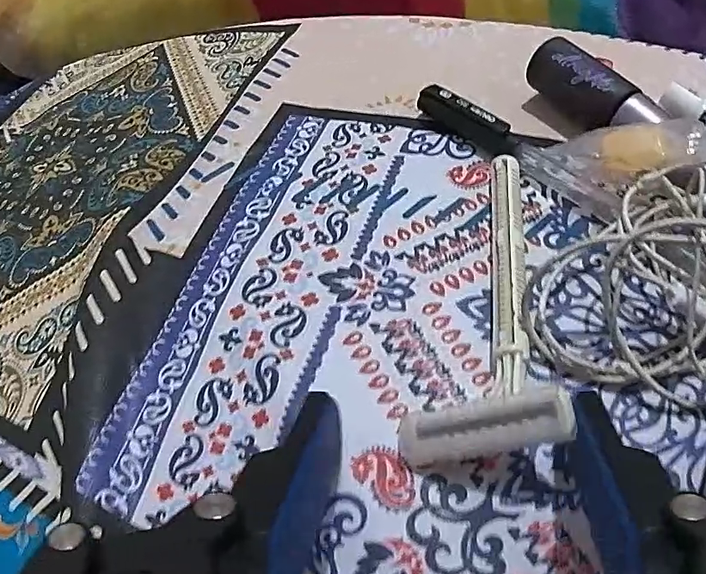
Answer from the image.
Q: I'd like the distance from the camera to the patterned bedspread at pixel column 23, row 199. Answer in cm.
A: I'd estimate 21.8 cm.
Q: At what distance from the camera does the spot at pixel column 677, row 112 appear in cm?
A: It's about 17.2 cm away.
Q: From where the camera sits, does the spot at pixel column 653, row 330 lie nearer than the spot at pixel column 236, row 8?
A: yes
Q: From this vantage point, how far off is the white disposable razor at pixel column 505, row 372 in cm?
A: Roughly 13.1 cm.
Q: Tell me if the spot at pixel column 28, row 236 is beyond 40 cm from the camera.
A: no
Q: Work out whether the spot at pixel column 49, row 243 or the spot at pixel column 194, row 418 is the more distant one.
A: The spot at pixel column 49, row 243 lies farther out.
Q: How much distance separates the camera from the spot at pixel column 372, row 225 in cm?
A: 16.8 cm from the camera.
